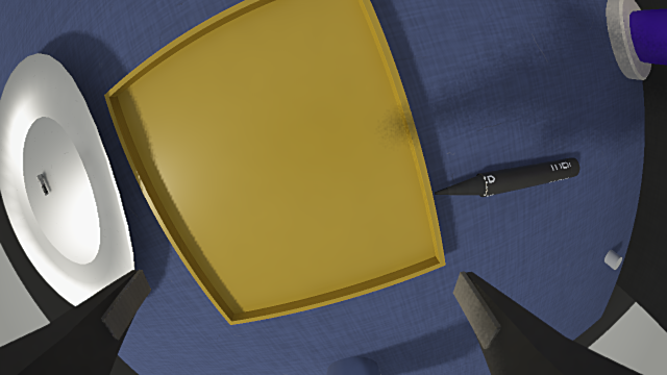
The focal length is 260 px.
Q: What's the range from the camera to the cap at <613, 259> (centimetres)? Reply in plain English.
A: Depth: 18.1 cm.
Q: Estimate the true distance between the marker at <514, 178> and the cap at <613, 259>. (Unit: centimetres) Reply in plain English.
A: 26.1 cm or so.
Q: Let me check the distance from the tray at <281, 156> to the surface at <205, 280>. (Unit: centimetres) Reply in plain English.
A: Roughly 11.1 cm in a straight line.
Q: distance camera the marker at <514, 178>
(Unit: centimetres) Reply in plain English.
A: Roughly 14.0 cm.
Q: Would you say the tray at <281, 156> sits under 22 cm away from the camera?
A: yep
Q: Let me know the depth of the plate at <69, 180>. (Unit: centimetres) Reply in plain English.
A: It's 14.1 cm away.
